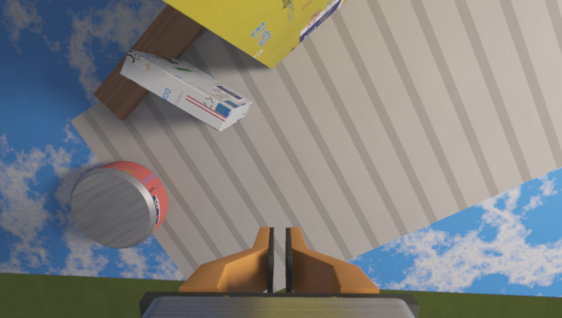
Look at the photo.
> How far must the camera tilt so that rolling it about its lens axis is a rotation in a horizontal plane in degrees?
15
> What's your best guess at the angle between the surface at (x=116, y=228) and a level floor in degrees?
0
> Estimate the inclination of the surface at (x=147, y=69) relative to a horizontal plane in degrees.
0
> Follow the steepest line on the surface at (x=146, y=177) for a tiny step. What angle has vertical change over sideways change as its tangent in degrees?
90
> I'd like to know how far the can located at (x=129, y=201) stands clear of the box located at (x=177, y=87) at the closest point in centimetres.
9.6
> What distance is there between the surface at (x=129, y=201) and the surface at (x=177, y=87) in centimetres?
14.4
